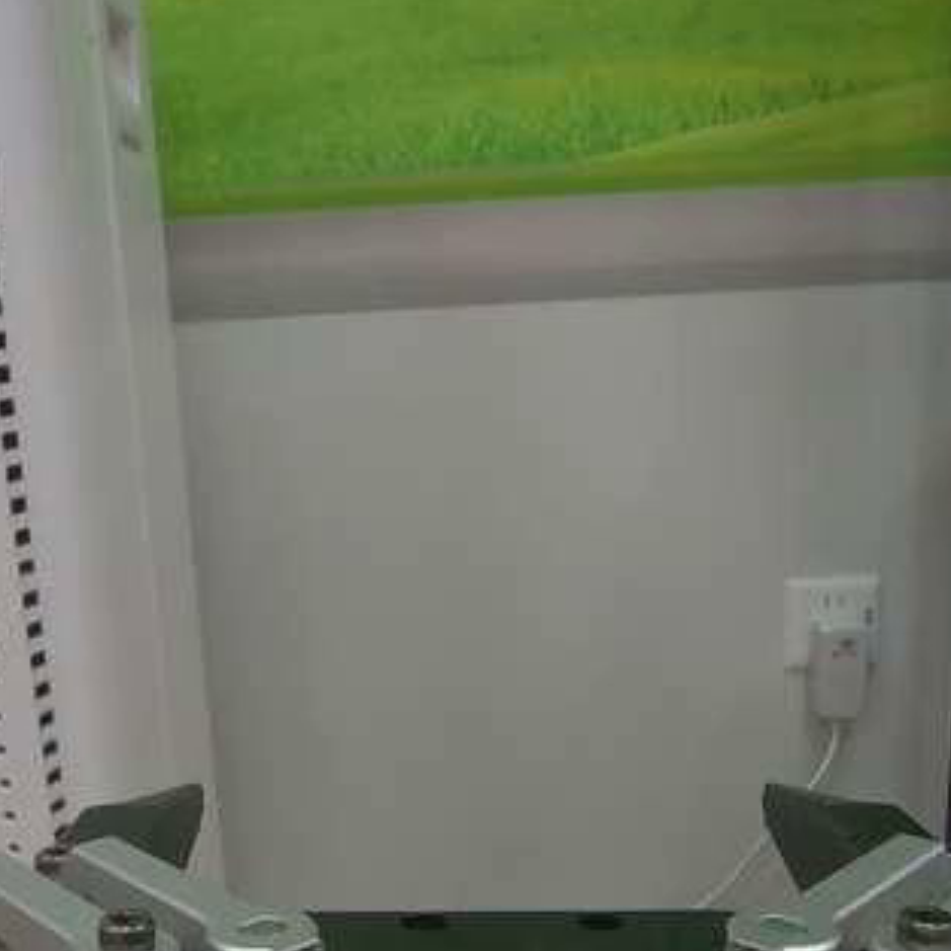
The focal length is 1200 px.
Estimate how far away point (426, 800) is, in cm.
111.4
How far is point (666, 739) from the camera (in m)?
1.103
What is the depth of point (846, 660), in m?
1.047
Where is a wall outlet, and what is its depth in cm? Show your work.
Pixel: (840, 600)
Opposite edges: (785, 622), (876, 622)
Size in pixels = 876 - 785 = 91 px
True size ~ 8.0 cm
Distance from the camera = focal length * true size / size in pixels = 1200 * 8.0 / 91 = 105.5 cm
